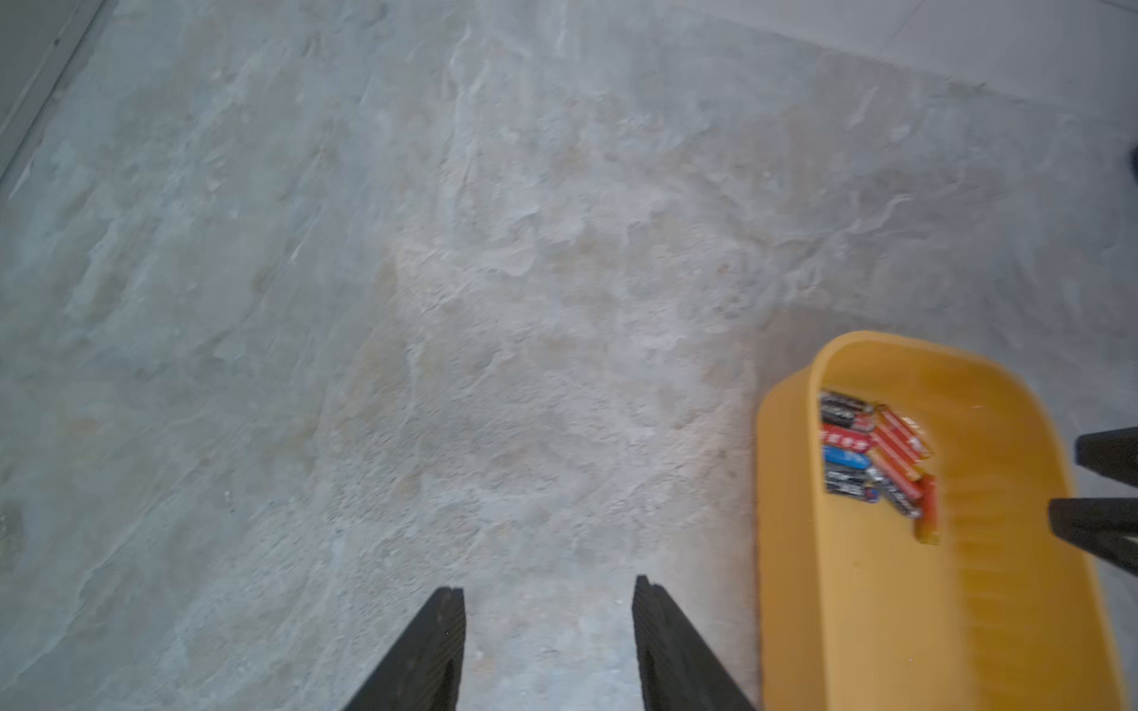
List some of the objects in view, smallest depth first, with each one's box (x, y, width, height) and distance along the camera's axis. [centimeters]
1. yellow plastic bin: [757, 332, 369, 379], 24.2 cm
2. battery: [826, 481, 53, 22], 26.1 cm
3. battery: [824, 462, 43, 21], 26.2 cm
4. battery: [914, 475, 26, 70], 26.2 cm
5. battery: [823, 446, 48, 24], 26.4 cm
6. battery: [867, 467, 55, 52], 26.5 cm
7. battery: [821, 424, 51, 30], 26.6 cm
8. battery: [868, 448, 54, 53], 26.9 cm
9. battery: [819, 401, 55, 32], 27.0 cm
10. battery: [877, 405, 56, 54], 27.8 cm

